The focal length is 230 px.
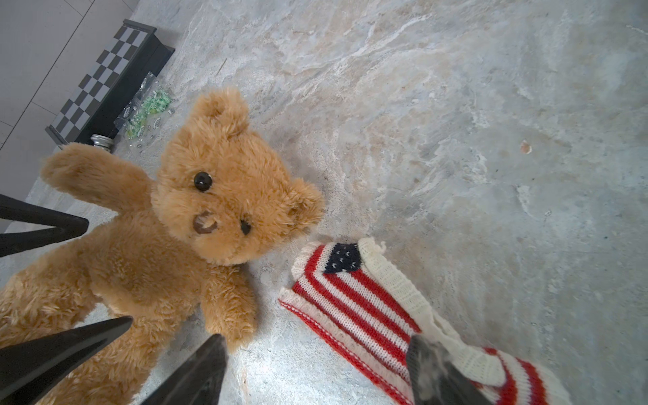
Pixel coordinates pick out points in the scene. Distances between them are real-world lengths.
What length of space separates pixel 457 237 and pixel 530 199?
60mm

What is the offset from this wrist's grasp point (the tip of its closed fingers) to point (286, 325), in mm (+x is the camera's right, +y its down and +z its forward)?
(-23, 46, 124)

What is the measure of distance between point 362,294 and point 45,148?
74.7 centimetres

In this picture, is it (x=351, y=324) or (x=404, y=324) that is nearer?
(x=404, y=324)

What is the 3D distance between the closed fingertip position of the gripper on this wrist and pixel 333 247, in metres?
0.112

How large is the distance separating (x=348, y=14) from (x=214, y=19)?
25.9 centimetres

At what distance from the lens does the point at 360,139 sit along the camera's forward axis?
24.4 centimetres

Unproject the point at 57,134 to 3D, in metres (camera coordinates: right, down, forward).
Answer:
(-0.452, -0.140, 0.404)

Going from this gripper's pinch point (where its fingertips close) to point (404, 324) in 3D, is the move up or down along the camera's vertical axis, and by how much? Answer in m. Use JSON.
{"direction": "down", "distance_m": 0.024}

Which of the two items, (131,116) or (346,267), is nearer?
(346,267)

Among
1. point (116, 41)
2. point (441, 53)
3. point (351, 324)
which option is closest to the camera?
point (351, 324)

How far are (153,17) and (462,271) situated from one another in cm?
71.4

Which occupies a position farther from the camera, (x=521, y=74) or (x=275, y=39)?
(x=275, y=39)

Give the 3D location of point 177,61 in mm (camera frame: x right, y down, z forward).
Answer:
(-244, -264, 410)

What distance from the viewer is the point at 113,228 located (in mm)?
190

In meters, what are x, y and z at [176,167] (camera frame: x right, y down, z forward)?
(-0.103, -0.036, 0.173)

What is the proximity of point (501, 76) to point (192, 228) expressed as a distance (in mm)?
298

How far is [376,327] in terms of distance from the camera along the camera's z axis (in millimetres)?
185

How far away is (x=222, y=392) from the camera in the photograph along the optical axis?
0.220m

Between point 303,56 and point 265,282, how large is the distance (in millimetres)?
279

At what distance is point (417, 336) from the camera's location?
0.133 m

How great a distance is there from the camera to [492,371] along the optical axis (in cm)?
13.4

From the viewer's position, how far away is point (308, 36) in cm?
31.5

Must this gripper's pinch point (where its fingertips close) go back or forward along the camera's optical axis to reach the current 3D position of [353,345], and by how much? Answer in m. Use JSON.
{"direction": "forward", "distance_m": 0.086}

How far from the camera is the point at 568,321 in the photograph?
0.505 feet

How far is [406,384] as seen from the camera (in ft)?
0.537

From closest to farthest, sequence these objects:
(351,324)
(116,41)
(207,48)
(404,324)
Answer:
1. (404,324)
2. (351,324)
3. (207,48)
4. (116,41)
